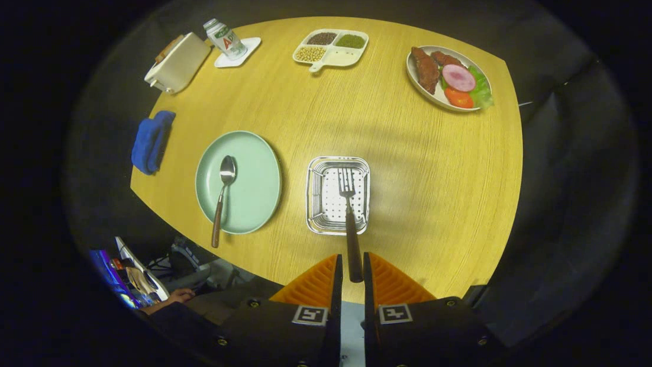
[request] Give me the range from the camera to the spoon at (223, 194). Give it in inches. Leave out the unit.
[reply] 13.6
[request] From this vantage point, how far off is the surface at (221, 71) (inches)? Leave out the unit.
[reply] 16.1
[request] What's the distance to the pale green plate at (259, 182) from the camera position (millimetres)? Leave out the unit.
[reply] 344
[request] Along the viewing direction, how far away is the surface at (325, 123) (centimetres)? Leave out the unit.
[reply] 33.8
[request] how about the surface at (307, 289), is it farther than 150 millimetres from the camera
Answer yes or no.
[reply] No.
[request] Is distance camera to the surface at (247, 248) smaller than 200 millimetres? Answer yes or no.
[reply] No.
